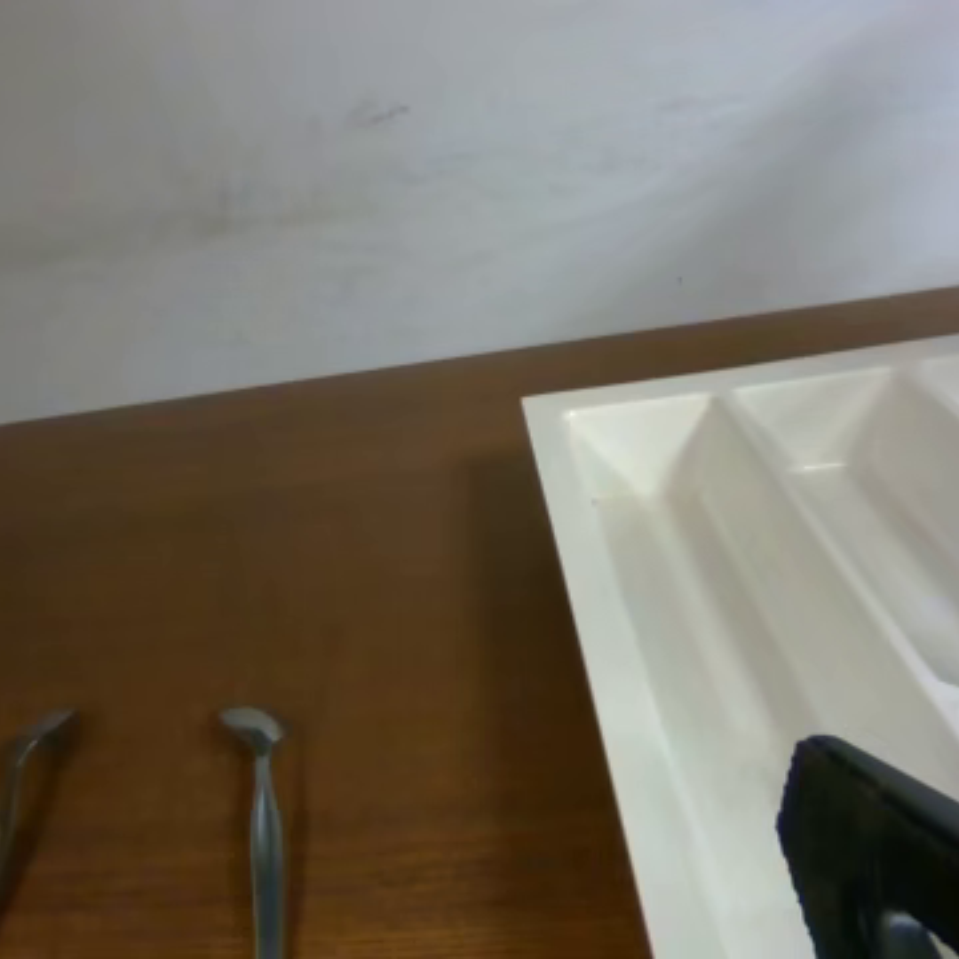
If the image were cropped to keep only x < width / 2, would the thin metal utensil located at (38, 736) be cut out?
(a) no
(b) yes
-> a
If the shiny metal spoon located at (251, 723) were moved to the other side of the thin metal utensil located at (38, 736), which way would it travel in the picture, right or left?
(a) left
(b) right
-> a
